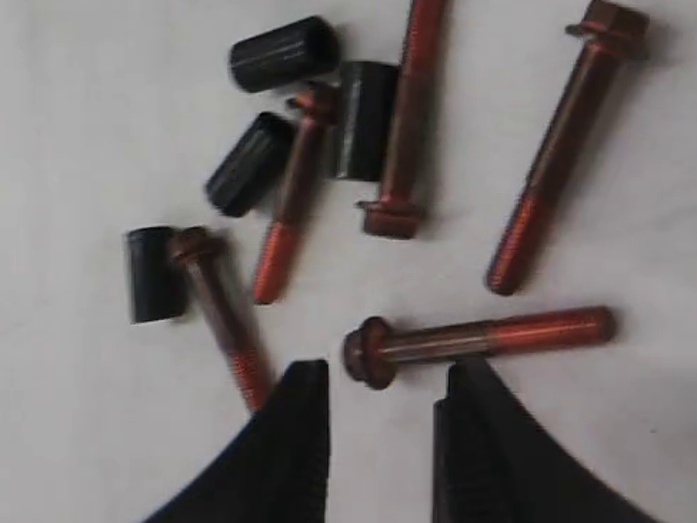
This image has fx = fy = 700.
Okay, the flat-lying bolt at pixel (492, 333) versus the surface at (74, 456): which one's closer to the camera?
The flat-lying bolt at pixel (492, 333)
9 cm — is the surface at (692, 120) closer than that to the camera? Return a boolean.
False
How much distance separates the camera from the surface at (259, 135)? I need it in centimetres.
22 cm
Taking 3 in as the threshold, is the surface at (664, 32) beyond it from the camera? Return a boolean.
True
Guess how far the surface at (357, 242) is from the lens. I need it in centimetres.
21 cm
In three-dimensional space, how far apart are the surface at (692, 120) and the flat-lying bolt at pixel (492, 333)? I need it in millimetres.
68 mm
